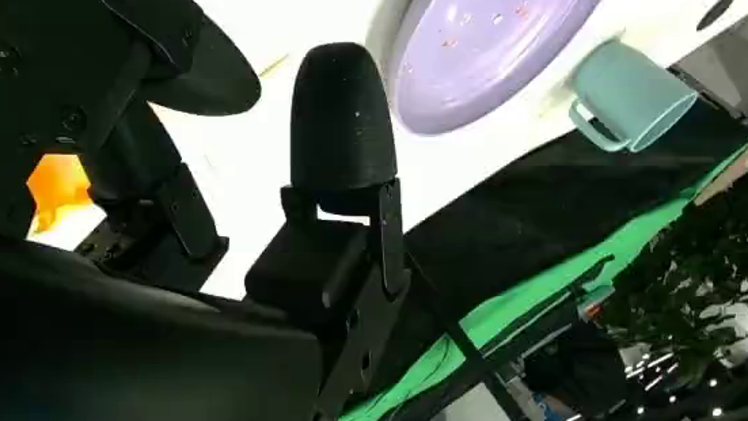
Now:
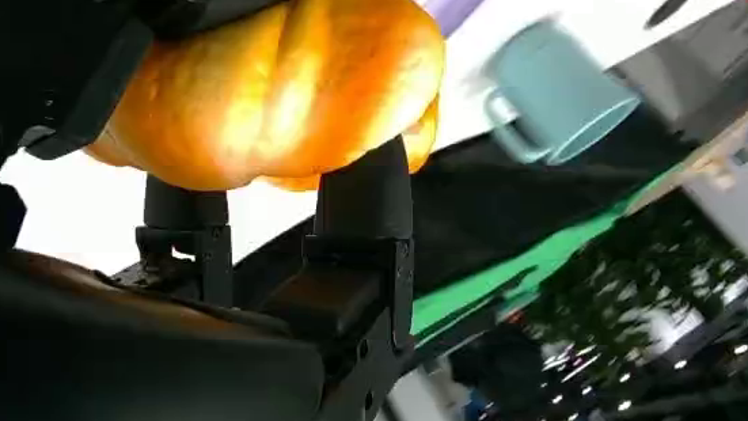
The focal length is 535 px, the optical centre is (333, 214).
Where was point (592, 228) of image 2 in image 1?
[664, 215]
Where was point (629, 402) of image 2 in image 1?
[719, 409]
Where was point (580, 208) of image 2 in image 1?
[651, 196]
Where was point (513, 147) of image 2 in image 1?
[596, 140]
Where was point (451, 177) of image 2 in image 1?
[527, 176]
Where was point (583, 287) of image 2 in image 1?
[657, 285]
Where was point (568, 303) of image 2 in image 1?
[642, 303]
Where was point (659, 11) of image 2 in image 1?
[706, 16]
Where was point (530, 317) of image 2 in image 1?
[605, 318]
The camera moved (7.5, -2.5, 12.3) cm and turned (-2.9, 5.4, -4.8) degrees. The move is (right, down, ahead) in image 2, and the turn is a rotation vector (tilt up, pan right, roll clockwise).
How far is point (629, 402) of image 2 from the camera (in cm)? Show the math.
In image 1: (719, 409)
Lens distortion: small
Without the rotation = (719, 409) rotated by (2.9, -5.4, 4.8) degrees = (626, 396)
Disparity in y = 396 − 402 = -6 px, too small to triangulate
Estimated depth ≈ 481.7 cm
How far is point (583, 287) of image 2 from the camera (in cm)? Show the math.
In image 1: (657, 285)
Lens distortion: small
Without the rotation = (657, 285) rotated by (2.9, -5.4, 4.8) degrees = (584, 278)
Disparity in y = 278 − 287 = -9 px, too small to triangulate
Estimated depth ≈ 336.9 cm
